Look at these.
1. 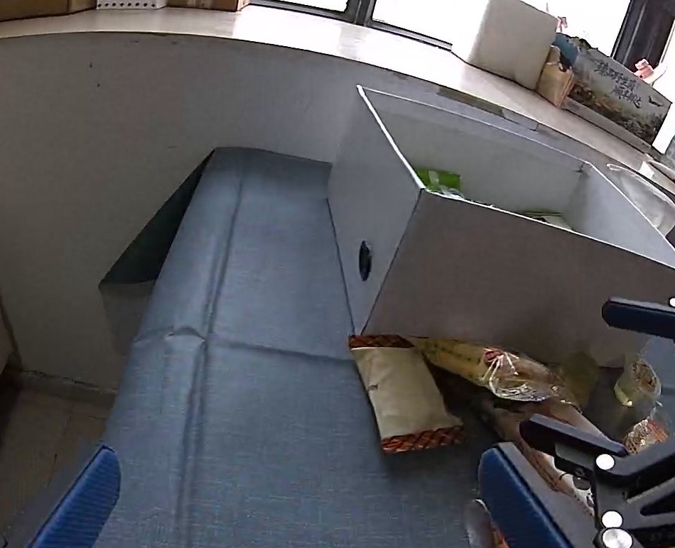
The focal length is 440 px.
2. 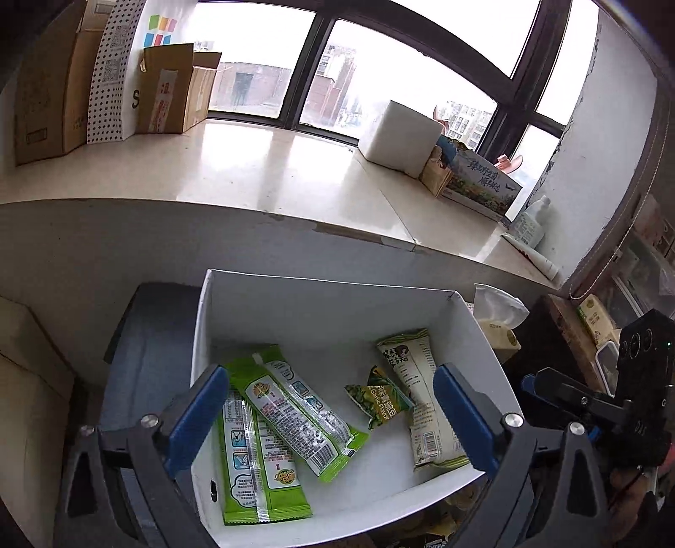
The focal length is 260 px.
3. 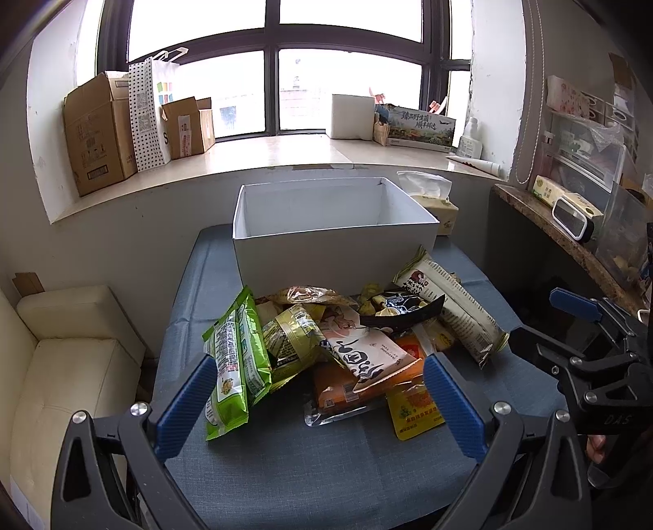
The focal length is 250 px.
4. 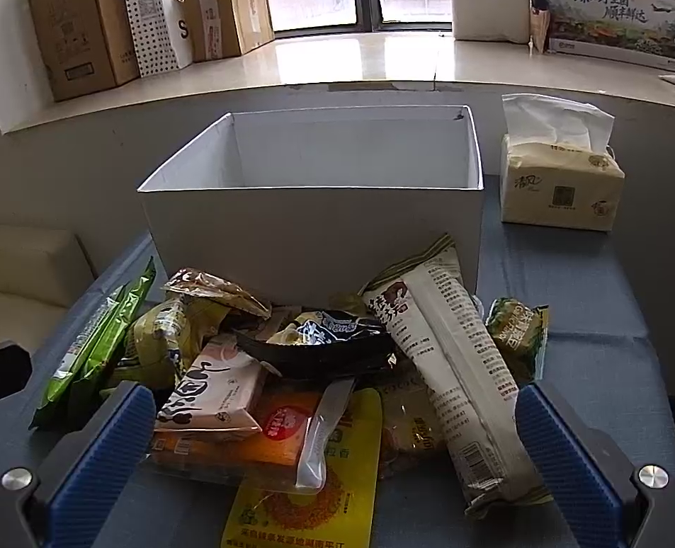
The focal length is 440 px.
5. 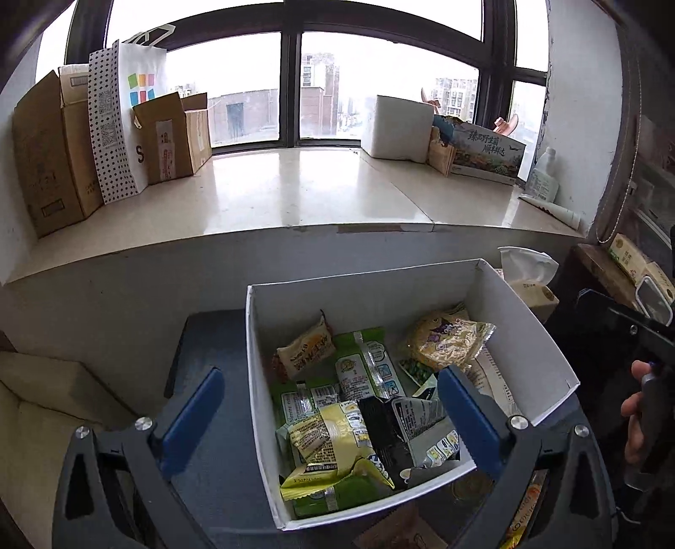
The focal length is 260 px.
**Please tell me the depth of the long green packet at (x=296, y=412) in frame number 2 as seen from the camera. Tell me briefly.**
It's 9.1 in away.

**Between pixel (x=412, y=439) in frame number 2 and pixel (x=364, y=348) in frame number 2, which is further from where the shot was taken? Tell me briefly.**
I'd go with pixel (x=364, y=348) in frame number 2.

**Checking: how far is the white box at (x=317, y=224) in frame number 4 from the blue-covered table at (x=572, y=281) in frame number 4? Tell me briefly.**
I'd say 9.8 in.

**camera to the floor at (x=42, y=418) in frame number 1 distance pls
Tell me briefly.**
28.0 in, roughly.

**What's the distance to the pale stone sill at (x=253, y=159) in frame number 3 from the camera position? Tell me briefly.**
The pale stone sill at (x=253, y=159) in frame number 3 sits about 22.3 in away.

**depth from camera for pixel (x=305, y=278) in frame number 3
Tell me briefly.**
About 13.6 in.

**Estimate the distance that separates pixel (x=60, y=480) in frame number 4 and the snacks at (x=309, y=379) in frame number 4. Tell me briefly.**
The distance is about 8.0 in.

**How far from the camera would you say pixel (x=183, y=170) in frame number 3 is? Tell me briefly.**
About 21.1 in.

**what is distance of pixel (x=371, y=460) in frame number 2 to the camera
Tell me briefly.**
Estimated at 9.3 in.

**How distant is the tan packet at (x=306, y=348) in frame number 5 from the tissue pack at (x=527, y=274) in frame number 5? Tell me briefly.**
About 13.5 in, straight-line.

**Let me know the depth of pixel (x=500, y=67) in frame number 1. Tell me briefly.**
The depth is 31.0 in.

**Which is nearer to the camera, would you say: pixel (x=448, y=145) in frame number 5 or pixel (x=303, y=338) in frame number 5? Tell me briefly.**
Pixel (x=303, y=338) in frame number 5 is closest.

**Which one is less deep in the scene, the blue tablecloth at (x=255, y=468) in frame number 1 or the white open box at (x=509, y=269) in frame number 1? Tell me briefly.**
Looks like the blue tablecloth.

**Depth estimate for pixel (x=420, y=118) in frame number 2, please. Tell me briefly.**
Looks like 20.4 in.

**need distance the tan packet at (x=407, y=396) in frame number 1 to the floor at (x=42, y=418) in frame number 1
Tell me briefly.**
Estimated: 32.5 in.

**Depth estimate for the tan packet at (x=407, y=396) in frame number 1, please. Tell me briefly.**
I'd say 9.6 in.

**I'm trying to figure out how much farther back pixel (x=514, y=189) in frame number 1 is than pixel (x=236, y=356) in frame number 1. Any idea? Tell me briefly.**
by 7.7 in

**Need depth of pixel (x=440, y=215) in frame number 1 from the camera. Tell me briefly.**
Close to 8.9 in.

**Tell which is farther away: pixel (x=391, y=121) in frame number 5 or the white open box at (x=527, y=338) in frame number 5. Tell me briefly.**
The more distant is pixel (x=391, y=121) in frame number 5.

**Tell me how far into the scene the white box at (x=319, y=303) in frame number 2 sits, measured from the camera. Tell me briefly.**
Its depth is about 10.1 in.

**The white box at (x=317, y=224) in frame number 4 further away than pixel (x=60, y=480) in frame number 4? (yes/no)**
Yes

